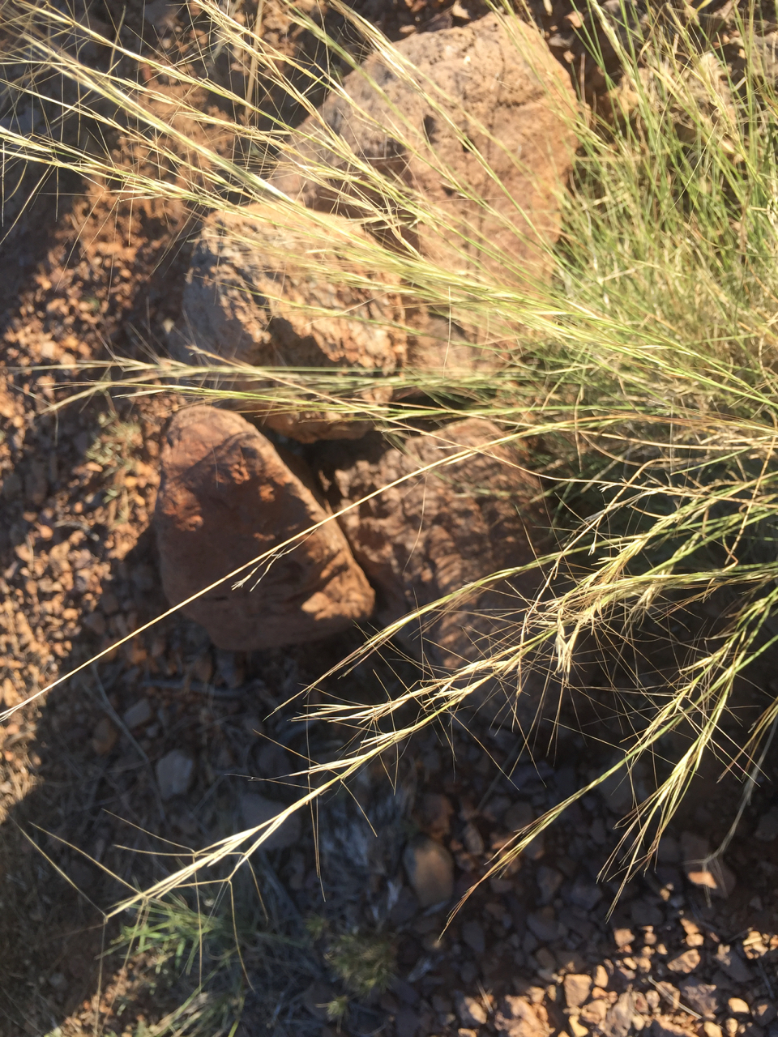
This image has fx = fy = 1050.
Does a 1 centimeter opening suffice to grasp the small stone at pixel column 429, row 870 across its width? No
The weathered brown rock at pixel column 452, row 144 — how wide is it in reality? 19.1 centimeters
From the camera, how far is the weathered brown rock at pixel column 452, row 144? 73.8 centimeters
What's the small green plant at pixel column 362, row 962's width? 5.1 centimeters
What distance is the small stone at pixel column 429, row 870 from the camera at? 76.2 centimeters
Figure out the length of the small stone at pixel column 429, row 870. 5.0 centimeters
